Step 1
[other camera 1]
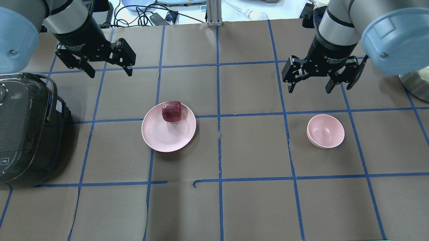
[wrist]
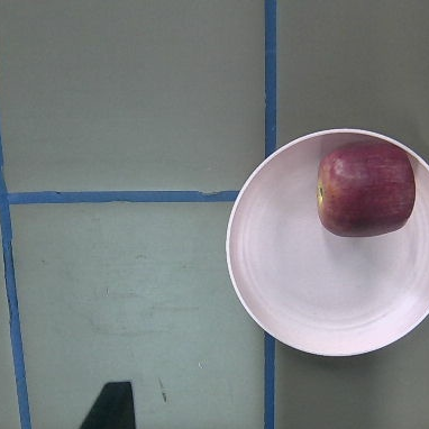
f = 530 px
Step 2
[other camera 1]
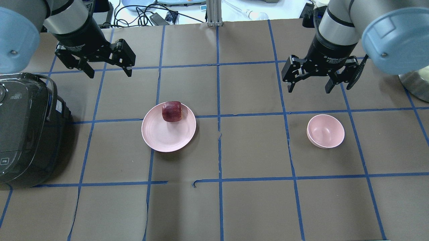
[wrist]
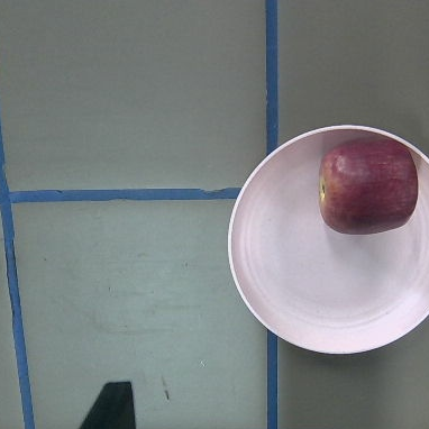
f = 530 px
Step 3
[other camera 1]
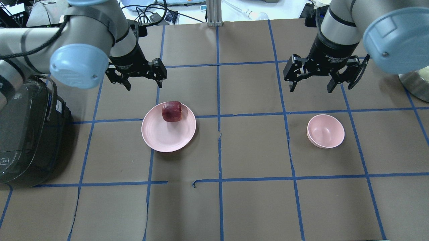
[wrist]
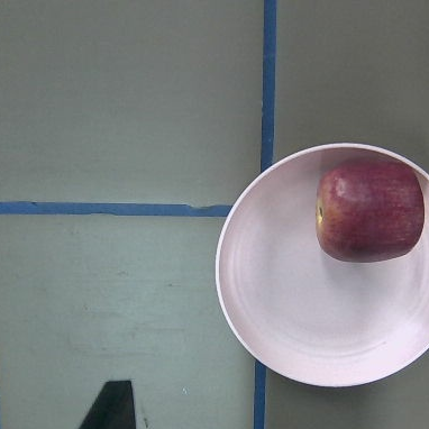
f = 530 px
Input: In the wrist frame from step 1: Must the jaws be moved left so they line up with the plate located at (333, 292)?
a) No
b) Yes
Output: a
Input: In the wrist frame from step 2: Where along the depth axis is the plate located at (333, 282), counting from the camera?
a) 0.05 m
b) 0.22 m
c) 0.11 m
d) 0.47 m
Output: d
